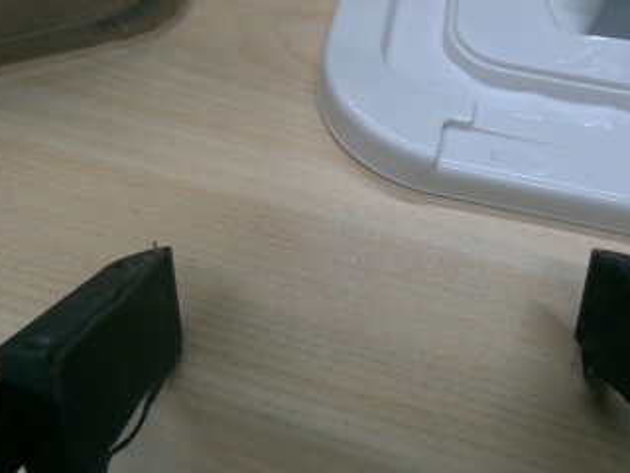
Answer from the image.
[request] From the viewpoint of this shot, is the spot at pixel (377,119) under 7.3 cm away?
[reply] No
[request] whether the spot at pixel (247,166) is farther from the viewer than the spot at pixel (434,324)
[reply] Yes
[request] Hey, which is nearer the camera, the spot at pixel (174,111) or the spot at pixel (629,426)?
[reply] The spot at pixel (629,426)
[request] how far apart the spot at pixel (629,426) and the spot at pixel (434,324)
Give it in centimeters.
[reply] 4.4 cm
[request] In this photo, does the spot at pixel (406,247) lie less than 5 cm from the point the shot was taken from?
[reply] No
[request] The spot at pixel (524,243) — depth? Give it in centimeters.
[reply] 10.5 cm
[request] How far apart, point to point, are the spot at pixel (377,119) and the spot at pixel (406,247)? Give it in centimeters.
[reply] 3.4 cm
